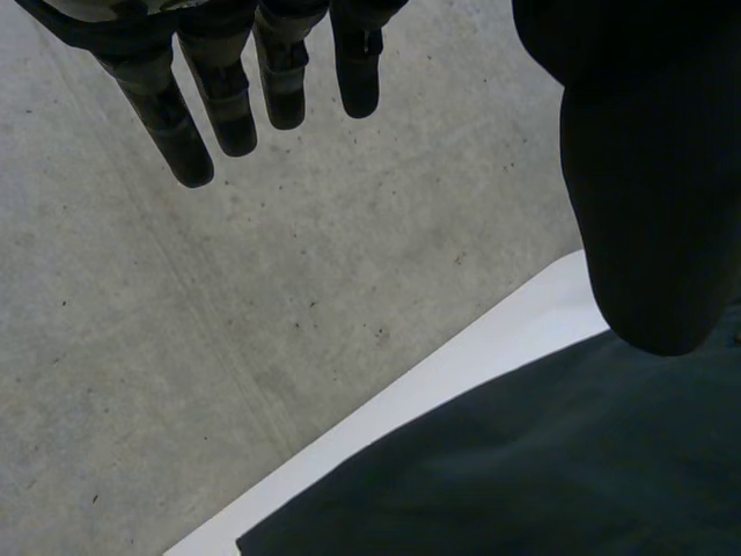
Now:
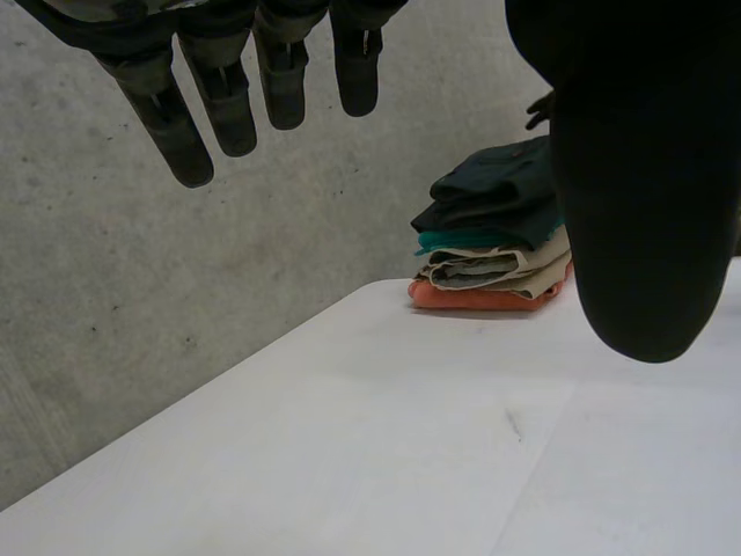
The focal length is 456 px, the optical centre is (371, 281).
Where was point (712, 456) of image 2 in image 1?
out of view
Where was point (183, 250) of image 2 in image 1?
[364, 244]
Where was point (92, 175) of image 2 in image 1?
[277, 186]
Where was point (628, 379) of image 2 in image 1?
out of view
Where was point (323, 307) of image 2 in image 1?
[513, 288]
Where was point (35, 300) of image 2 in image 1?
[248, 302]
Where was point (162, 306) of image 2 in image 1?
[353, 299]
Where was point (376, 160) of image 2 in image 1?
[545, 124]
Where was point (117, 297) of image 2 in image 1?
[313, 293]
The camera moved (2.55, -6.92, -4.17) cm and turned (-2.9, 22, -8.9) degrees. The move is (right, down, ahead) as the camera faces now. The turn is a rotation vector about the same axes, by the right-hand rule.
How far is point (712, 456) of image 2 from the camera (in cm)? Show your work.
In image 1: out of view, so can't triangulate
Depth ~ 31.3 cm
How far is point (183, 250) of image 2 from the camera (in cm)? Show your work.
In image 1: (364, 244)
Lens distortion: small
With the camera's turn undone = (364, 244) rotated by (2.9, -22, 8.9) degrees = (187, 201)
Parallax in y = 201 - 250 = -49 px
Pixels from centre = 201 - 281 = -80 px
Depth = (focal length * move down - pixels from centre * move ahead) / parallax = (456 * (-6.92) - (-80) * (-4.17)) / (-49) = (-3155.52 - 333.6) / (-49) = -3489.12 / (-49) = 71.2 cm
